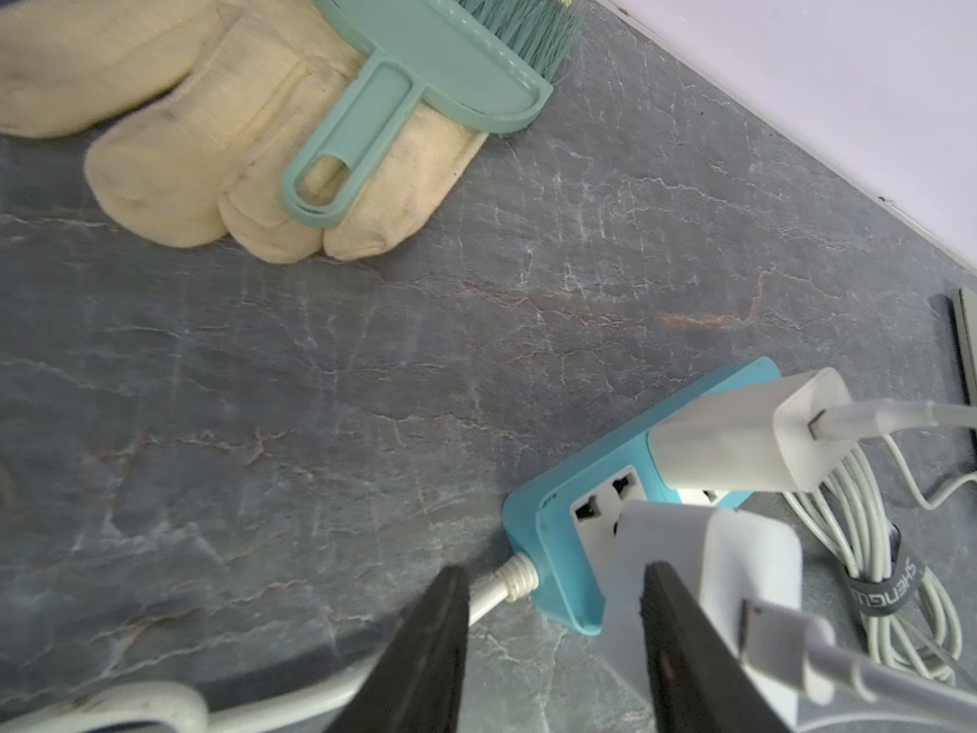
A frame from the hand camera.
Q: gripper to the cream glove at [64, 59] move?? left right up down fwd back
I need it in millimeters.
A: Left: 150 millimeters, up: 102 millimeters and forward: 95 millimeters.
Q: gripper to the green brush at [463, 37]: go left or go right?
A: Left.
Q: Does the TCP fall short of the green brush at [463, 37] after 83 millimeters along its heading? Return a boolean.
A: True
Q: How far do I shift left or right to line up with the blue power strip at [540, 527]? I need it in millimeters.
A: Left: 2 millimeters.
